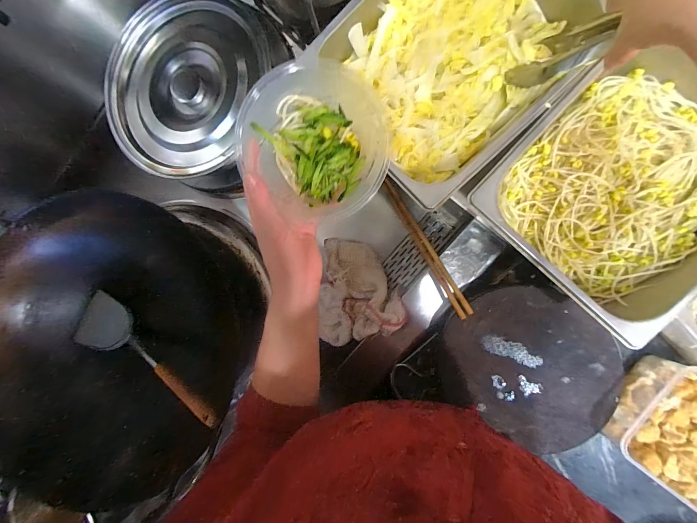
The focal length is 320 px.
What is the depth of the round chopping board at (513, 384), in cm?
48.3
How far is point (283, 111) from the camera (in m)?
0.302
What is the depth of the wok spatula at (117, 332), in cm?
58.4
